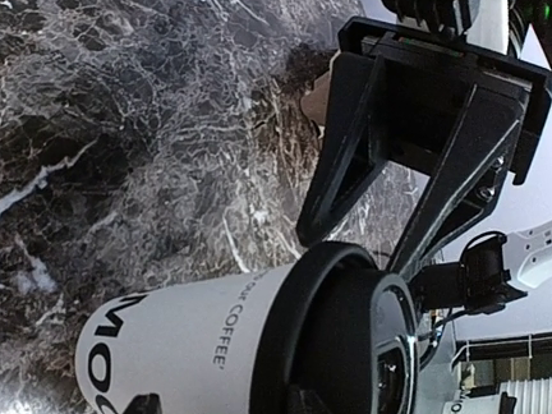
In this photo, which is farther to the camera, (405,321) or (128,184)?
(128,184)

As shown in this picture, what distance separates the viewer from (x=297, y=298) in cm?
11.1

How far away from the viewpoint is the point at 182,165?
0.786 feet

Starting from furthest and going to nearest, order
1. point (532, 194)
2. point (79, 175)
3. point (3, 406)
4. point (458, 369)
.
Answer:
point (458, 369), point (532, 194), point (79, 175), point (3, 406)

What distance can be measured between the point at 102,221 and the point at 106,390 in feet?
0.258

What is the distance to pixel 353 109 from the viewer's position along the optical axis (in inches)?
6.81

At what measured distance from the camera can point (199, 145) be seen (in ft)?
0.839

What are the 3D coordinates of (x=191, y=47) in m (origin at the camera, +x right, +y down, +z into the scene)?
(-0.053, -0.101, 0.262)

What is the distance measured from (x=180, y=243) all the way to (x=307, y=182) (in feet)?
0.523

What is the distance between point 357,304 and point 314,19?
40.9 centimetres

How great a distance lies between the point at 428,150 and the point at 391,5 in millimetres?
80

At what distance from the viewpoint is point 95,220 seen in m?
0.186

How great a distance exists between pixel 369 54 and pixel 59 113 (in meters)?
0.142

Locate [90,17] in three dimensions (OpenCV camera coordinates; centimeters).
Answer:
(-9.4, -9.7, 19.6)

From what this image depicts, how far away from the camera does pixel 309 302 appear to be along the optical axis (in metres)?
0.111

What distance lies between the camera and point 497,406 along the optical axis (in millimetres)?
625

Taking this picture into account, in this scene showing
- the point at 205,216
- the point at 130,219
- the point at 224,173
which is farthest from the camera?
the point at 224,173

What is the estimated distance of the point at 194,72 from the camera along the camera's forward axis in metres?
0.261

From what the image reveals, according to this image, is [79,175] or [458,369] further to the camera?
[458,369]

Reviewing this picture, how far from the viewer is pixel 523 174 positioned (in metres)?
0.191

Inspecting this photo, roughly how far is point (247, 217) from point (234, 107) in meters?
0.075

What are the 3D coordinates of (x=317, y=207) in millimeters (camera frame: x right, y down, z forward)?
(16, 0, 171)
